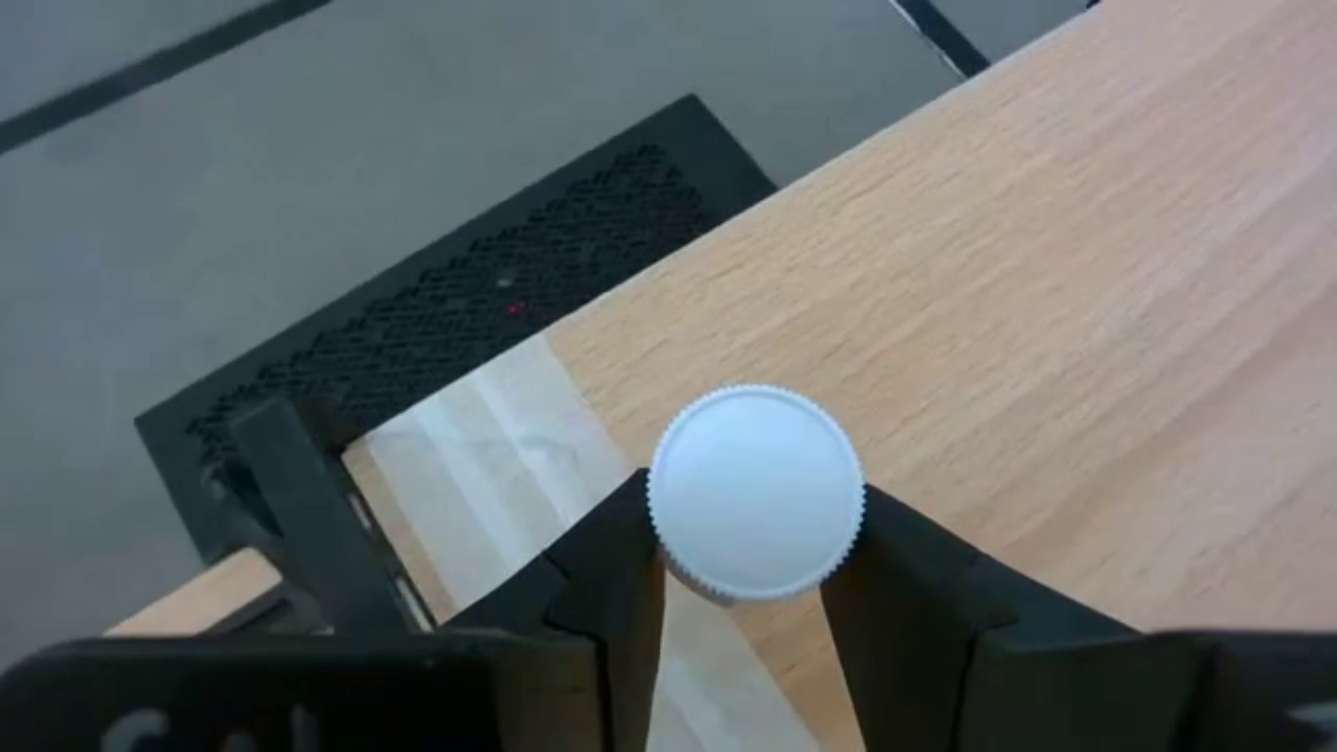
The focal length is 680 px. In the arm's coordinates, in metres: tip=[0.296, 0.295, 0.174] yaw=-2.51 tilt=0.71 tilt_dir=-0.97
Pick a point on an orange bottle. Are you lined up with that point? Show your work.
Orange bottle: pixel (755, 496)
Where the gripper would land if it went straight down: (737, 500)
Gap right in the picture ≈ -0.001 m
Gap up in the picture ≈ -0.004 m
Picture right, in the arm's axes = (cos(yaw), sin(yaw)) = (cos(-2.51), sin(-2.51)) = (-0.807, -0.590)
Picture up, in the arm's axes = (-sin(yaw), cos(yaw)) = (0.590, -0.807)
Move = gap right × picture right + gap up × picture up = -0.001 × (-0.807, -0.590) + (-0.004) × (0.590, -0.807) = (-0.002, 0.004) m
Goal = tip + move = (0.296, 0.295) + (-0.002, 0.004) = (0.294, 0.299) m
Length of the move = √((-0.002)² + 0.004²) = 0.004 m
Lined up (within 0.02 m)? 0.004 < 0.02, so yes
